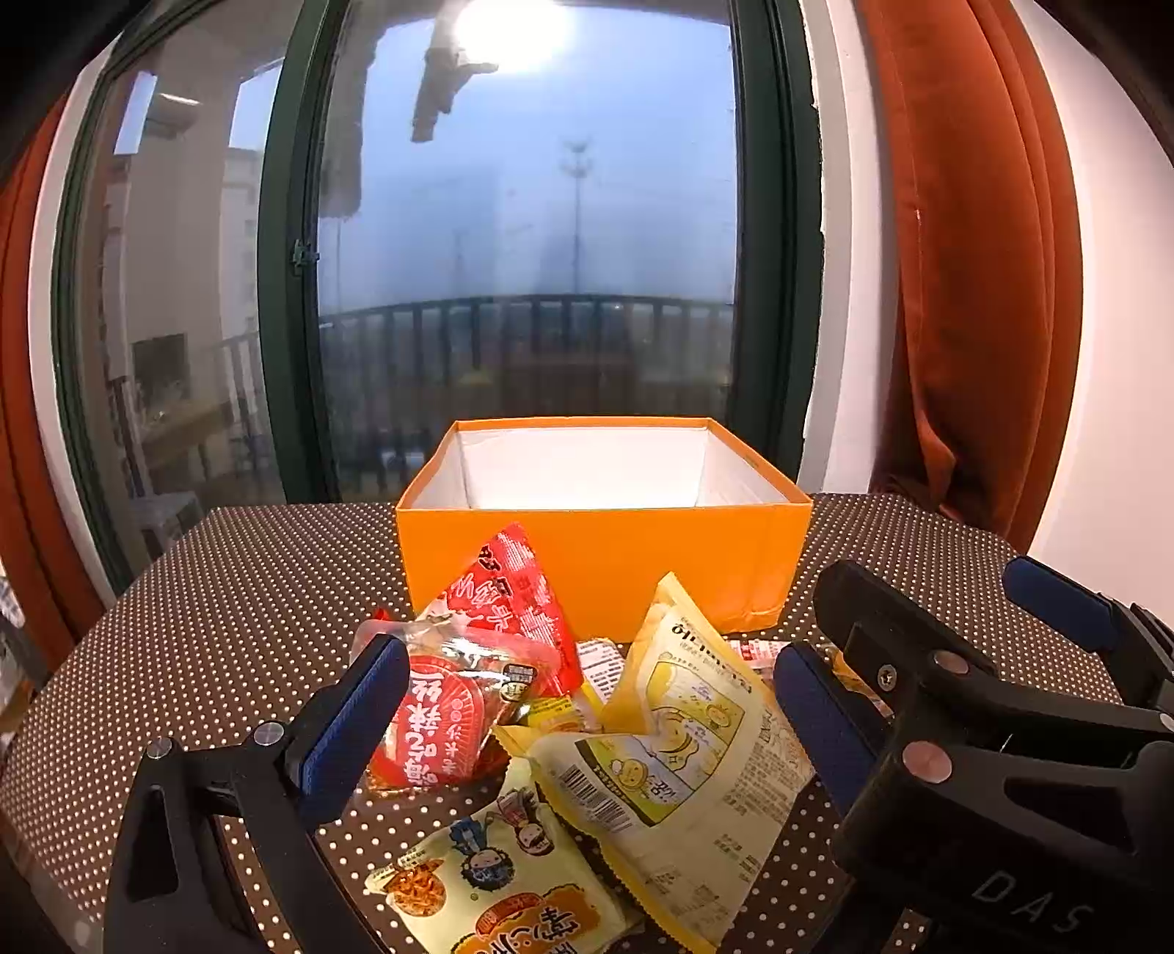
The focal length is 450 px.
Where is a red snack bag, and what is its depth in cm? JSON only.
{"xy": [503, 591], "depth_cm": 23.4}
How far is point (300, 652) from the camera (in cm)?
28.6
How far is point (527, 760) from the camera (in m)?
0.17
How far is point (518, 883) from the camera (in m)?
0.13
